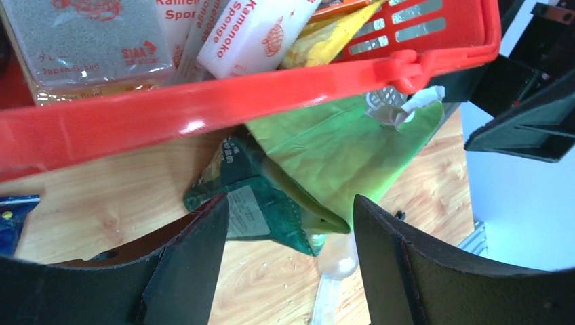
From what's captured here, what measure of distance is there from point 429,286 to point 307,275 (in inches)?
14.51

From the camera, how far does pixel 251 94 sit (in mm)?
93

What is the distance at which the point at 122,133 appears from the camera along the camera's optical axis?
0.244 feet

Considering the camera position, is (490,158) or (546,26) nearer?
(546,26)

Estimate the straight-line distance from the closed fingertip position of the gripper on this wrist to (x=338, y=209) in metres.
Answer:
0.029

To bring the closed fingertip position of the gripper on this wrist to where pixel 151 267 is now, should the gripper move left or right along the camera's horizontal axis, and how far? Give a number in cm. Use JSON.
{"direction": "left", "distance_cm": 3.1}

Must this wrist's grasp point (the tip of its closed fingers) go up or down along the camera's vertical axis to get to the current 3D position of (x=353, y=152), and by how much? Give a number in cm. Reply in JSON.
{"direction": "up", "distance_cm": 2.6}

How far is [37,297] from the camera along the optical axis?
4.2cm

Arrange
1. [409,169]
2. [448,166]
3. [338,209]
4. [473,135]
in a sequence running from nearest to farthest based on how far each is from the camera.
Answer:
1. [338,209]
2. [473,135]
3. [409,169]
4. [448,166]

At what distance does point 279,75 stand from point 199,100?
0.029 metres

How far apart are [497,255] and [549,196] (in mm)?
218

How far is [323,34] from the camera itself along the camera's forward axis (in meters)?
0.222

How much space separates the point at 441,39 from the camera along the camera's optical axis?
0.237 metres

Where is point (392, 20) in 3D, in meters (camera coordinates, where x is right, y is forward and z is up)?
(0.088, 0.256, 0.128)

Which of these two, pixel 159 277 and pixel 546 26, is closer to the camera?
pixel 159 277

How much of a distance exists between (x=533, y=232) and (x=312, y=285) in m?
0.661

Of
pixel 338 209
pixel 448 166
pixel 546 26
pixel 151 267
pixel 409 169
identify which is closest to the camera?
pixel 151 267

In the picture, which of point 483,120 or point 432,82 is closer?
point 432,82

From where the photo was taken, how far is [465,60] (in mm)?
177

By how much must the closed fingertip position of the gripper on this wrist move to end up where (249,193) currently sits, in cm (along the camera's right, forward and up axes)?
(-3.6, 10.0, -0.6)

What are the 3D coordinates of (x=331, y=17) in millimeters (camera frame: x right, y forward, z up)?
(31, 232, 118)

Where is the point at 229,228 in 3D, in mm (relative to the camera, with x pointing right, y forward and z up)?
(-61, 282, -61)

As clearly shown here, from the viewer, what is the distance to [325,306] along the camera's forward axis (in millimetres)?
431

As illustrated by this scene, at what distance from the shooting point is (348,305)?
1.513ft

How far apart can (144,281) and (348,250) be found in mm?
390

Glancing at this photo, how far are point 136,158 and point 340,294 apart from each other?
350mm

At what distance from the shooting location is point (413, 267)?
7.6 cm
